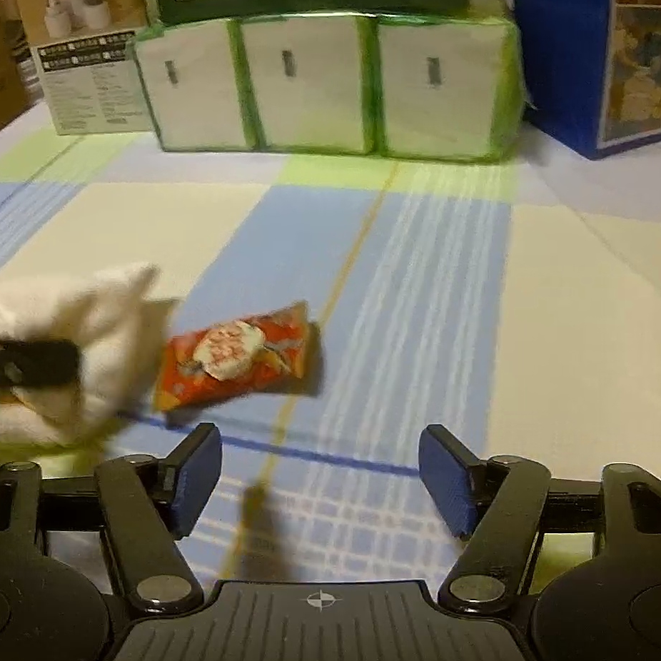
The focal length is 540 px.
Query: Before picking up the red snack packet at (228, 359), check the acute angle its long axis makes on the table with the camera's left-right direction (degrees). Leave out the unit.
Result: 12
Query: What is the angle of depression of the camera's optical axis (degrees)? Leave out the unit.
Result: 46
